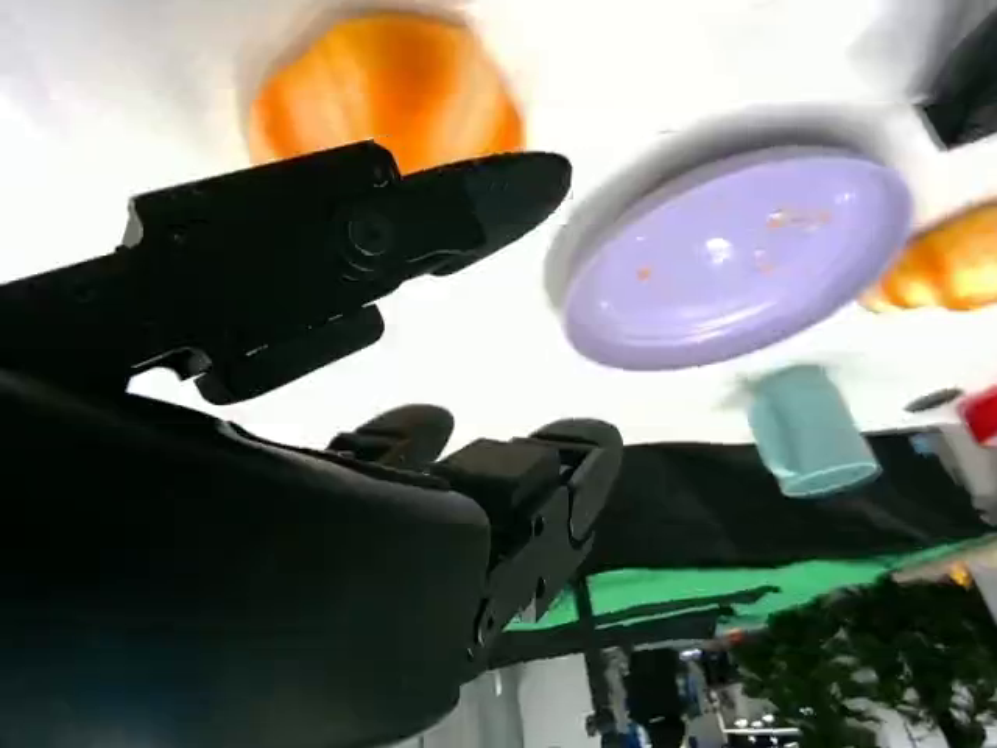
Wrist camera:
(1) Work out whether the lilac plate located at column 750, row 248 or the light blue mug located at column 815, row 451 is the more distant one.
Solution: the light blue mug
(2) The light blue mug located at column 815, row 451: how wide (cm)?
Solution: approximately 8.5 cm
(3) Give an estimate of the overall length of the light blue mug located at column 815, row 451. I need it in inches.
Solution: approximately 4.8 in
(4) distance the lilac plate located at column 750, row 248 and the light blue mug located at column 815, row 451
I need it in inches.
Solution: approximately 9.2 in
